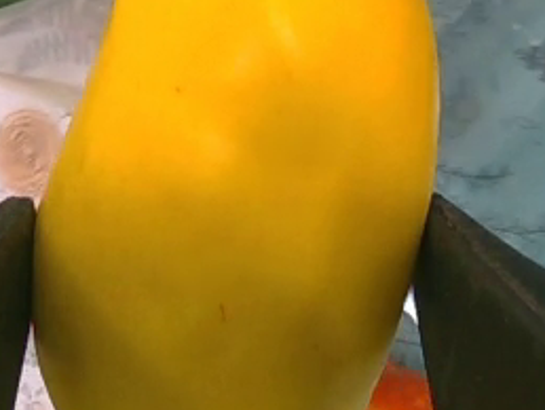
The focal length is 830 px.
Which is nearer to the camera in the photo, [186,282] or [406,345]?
[186,282]

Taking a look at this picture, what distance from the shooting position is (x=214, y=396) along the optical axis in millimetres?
124

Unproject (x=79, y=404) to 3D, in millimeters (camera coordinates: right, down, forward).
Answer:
(-31, 31, 134)

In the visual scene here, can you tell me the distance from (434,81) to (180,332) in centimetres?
5.3

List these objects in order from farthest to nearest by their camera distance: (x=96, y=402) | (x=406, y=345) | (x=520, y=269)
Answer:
(x=406, y=345)
(x=96, y=402)
(x=520, y=269)

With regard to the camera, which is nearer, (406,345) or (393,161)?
(393,161)

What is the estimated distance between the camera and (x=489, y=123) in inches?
11.87

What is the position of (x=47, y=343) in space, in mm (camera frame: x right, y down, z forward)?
(-36, 22, 135)

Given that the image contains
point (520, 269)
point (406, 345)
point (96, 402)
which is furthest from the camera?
point (406, 345)

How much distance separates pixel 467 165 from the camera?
1.003 ft

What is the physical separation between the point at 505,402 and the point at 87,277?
0.06 meters

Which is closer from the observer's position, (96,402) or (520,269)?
(520,269)

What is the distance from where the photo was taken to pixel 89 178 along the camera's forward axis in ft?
0.40

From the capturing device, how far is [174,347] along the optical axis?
0.399 feet

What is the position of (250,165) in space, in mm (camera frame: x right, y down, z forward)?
(-3, -5, 113)

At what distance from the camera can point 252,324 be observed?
120mm

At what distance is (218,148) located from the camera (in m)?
0.11

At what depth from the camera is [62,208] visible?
0.413 ft

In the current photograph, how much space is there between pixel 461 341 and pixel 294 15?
0.166 feet

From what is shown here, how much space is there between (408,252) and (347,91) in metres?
0.03

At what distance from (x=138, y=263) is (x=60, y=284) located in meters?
0.02

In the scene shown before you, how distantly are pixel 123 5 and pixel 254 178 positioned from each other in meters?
0.03

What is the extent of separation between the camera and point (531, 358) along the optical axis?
9.1 centimetres
